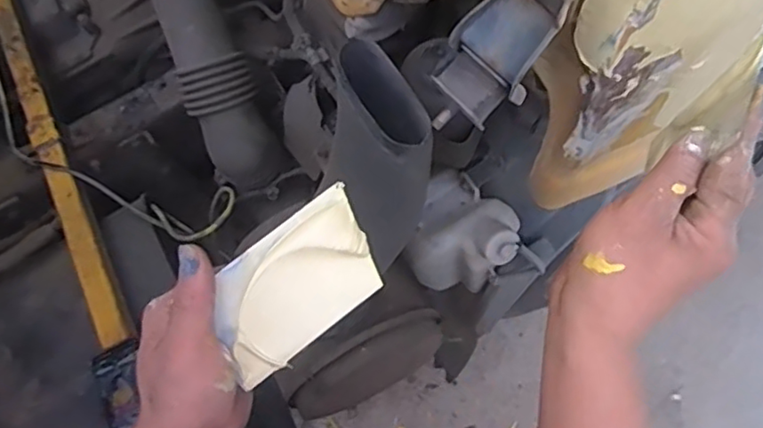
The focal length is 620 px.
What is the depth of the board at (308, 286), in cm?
41.0
